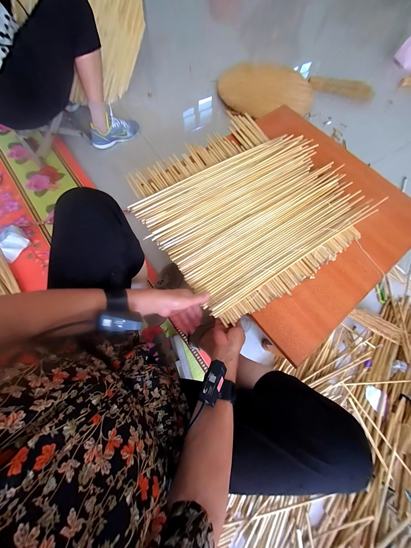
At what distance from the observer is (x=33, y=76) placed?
65.6 centimetres

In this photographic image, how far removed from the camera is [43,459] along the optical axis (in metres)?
0.154

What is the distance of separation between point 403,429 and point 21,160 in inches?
71.43

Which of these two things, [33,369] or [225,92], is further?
[225,92]

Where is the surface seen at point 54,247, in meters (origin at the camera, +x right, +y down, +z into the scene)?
(-0.284, -0.050, 0.360)

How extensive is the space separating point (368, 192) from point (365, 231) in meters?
0.141

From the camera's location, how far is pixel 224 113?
1.208 metres

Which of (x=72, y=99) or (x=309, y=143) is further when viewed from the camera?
(x=72, y=99)

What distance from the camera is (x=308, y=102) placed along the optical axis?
44.14 inches

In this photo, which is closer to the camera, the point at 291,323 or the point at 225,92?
the point at 291,323

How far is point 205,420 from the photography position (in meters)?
0.330

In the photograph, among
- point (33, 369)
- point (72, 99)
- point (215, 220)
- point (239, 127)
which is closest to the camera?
point (33, 369)

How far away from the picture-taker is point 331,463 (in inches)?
11.35

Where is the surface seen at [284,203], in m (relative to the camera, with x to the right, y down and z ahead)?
(0.249, -0.221, 0.599)

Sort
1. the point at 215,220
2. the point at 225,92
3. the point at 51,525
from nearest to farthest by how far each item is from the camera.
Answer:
the point at 51,525
the point at 215,220
the point at 225,92

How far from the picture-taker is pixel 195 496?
0.823 ft

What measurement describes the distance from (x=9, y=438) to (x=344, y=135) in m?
1.601

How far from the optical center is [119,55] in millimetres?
945

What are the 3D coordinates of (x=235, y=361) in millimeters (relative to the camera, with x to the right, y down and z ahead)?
(66, 192, 417)

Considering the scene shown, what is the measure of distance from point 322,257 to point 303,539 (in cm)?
82.3

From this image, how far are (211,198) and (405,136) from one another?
1359 millimetres

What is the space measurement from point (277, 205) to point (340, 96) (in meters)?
1.187

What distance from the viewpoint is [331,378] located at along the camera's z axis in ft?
2.095
